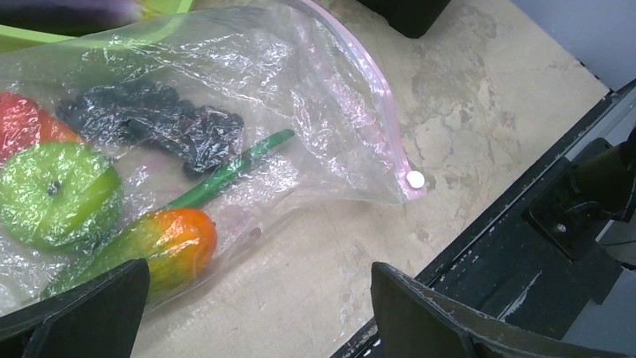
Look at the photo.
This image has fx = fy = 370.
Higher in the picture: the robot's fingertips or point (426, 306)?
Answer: the robot's fingertips
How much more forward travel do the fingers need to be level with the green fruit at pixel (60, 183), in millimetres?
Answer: 85 millimetres
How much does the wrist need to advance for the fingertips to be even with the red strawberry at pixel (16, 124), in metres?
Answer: 0.122 metres
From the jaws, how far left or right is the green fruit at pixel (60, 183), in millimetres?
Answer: left by 129 millimetres
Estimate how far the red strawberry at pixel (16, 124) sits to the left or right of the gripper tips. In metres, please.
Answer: left by 0.165 metres
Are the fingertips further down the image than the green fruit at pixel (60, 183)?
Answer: yes
